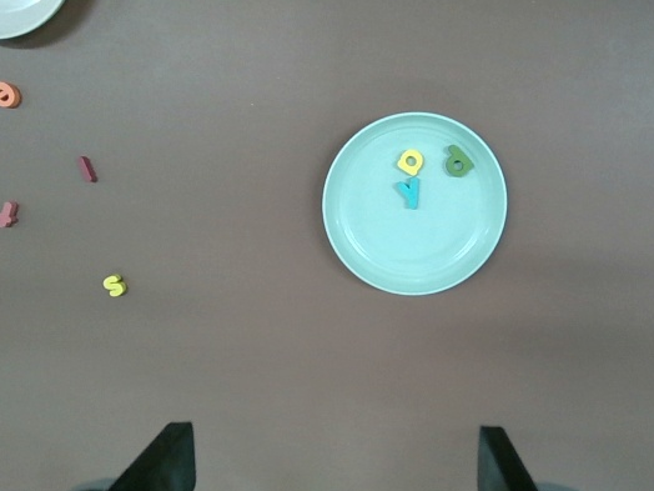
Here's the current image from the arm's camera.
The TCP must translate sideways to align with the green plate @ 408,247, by 5.6 cm right.
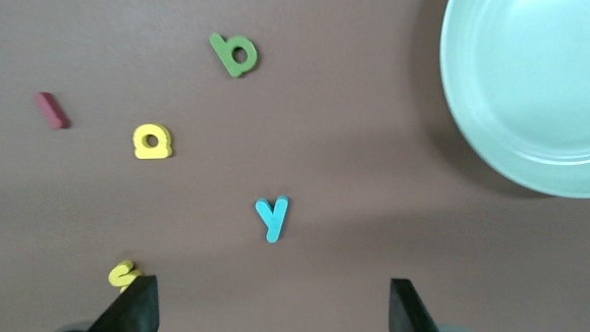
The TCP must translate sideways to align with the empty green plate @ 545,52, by 17.4 cm right.
